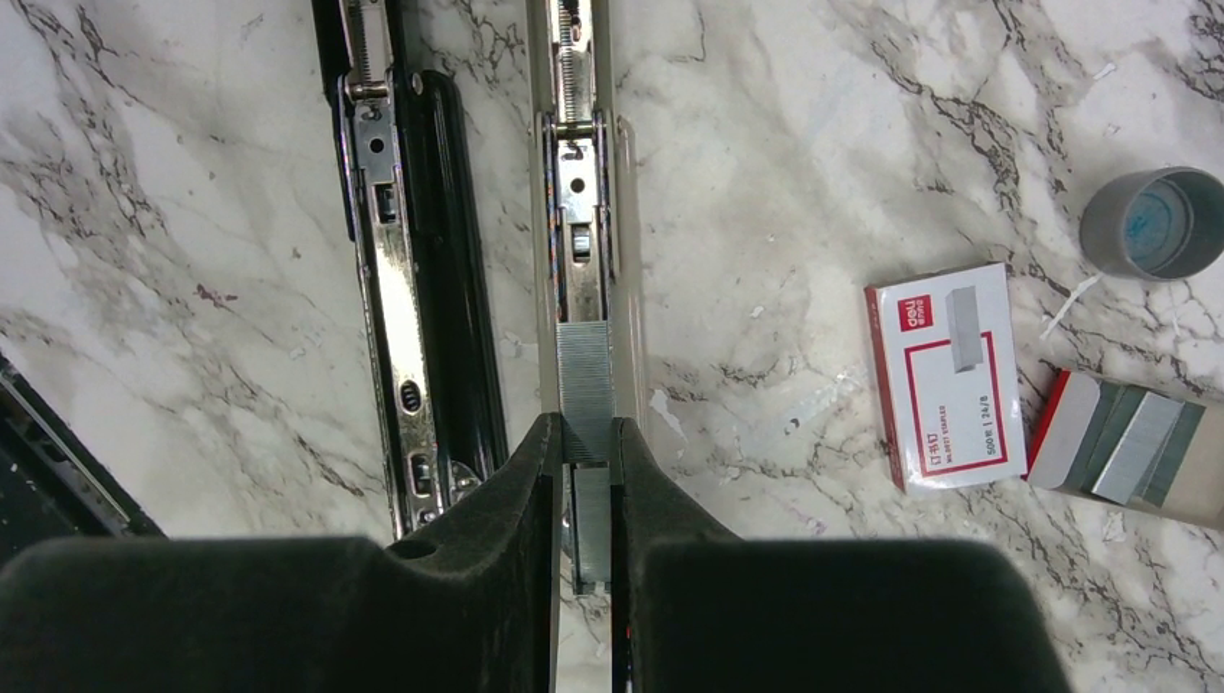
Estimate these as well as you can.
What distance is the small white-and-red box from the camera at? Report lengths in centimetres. It's roughly 19.0 centimeters from the lens.
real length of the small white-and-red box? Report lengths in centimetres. Estimated 6.8 centimeters.
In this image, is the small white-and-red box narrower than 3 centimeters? Nope.
